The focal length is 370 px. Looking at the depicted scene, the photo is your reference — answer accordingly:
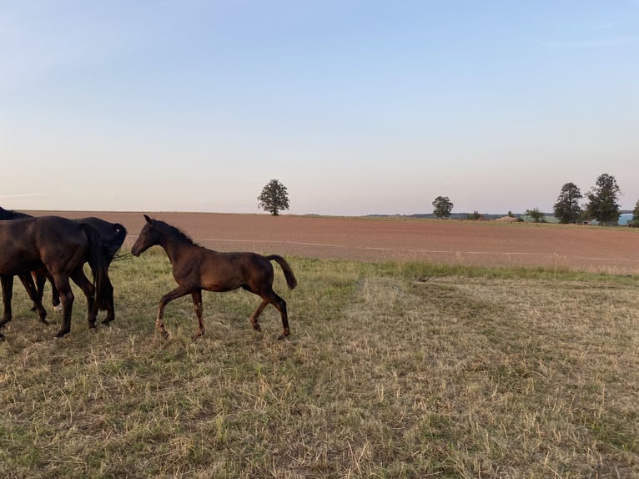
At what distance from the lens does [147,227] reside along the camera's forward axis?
5801 mm

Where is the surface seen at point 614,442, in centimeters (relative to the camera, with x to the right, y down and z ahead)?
(258, 178, 323)

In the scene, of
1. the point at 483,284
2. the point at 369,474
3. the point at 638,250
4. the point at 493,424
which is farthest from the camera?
the point at 638,250

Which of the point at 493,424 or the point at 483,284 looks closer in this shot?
the point at 493,424

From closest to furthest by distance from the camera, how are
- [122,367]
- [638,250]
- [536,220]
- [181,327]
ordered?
[122,367] < [181,327] < [638,250] < [536,220]

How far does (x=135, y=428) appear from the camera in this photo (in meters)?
3.21

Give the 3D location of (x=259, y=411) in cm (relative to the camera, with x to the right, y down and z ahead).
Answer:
(-58, 165, 355)

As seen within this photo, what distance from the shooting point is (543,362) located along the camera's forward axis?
16.3ft

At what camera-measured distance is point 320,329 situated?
627cm

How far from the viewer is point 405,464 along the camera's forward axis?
2.85 meters

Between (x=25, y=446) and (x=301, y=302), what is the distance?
534 centimetres

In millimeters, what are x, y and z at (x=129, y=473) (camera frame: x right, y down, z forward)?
(-1401, 1727, 2729)

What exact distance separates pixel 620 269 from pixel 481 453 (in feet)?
57.4

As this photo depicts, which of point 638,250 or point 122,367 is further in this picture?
point 638,250

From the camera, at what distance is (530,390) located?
414 cm

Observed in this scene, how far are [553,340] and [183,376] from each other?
5.60 metres

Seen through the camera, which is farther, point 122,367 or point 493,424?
point 122,367

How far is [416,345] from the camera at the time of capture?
5.58 metres

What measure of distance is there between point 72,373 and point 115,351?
0.71 m

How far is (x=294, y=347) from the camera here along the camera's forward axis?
5363 mm

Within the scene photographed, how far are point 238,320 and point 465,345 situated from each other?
383cm

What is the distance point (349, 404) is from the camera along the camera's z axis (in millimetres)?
3715

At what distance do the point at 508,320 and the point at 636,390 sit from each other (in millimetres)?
2816
